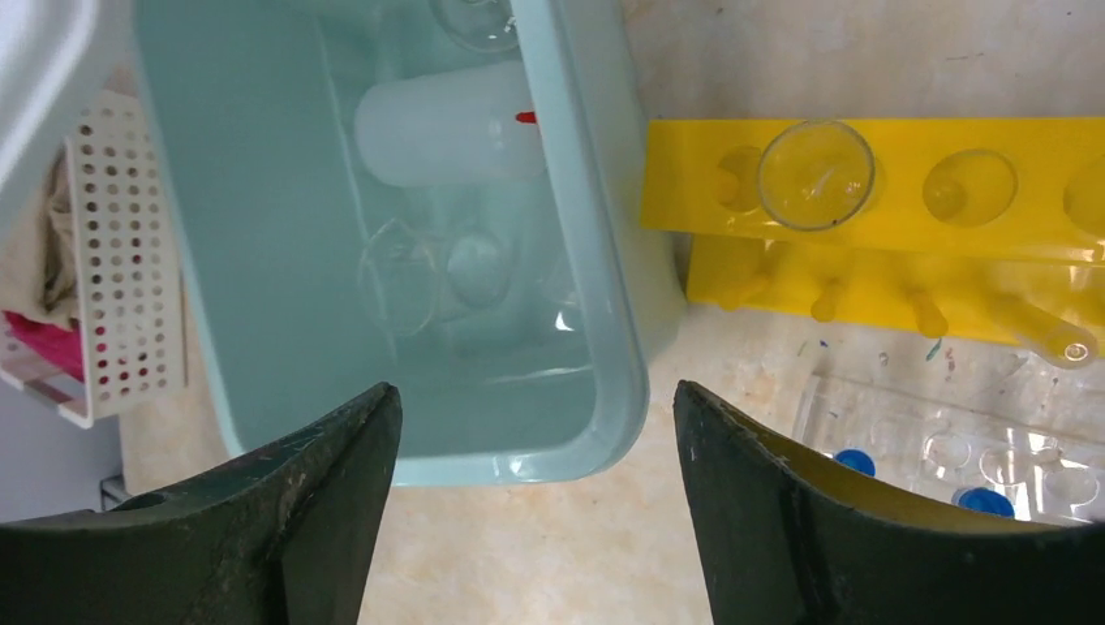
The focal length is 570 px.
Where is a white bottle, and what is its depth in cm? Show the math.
Pixel: (447, 130)
Opposite edges: (436, 76), (455, 183)
Size in pixels = √((455 - 436)² + (183 - 76)²) = 109 px
True size ≈ 5.3 cm
Depth = focal length · true size / size in pixels = 570 · 5.3 / 109 = 27.7 cm
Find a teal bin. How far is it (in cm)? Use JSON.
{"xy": [339, 263], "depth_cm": 33.1}
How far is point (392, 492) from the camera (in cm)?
42.5
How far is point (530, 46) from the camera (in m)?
0.160
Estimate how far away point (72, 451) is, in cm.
64.7
